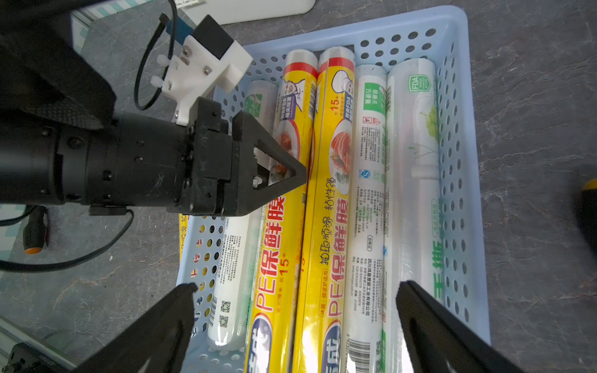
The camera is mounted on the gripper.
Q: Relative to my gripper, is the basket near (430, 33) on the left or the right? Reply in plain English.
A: To center on the basket, the arm must translate right.
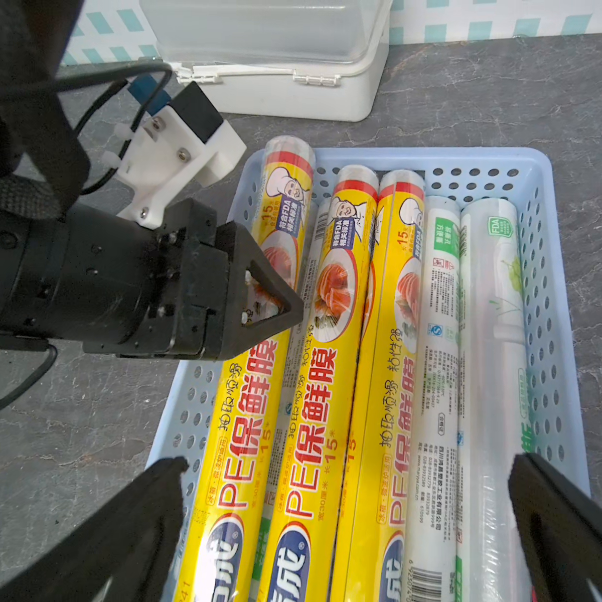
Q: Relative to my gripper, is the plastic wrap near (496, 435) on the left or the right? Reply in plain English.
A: To center on the plastic wrap near (496, 435), the arm must translate right.
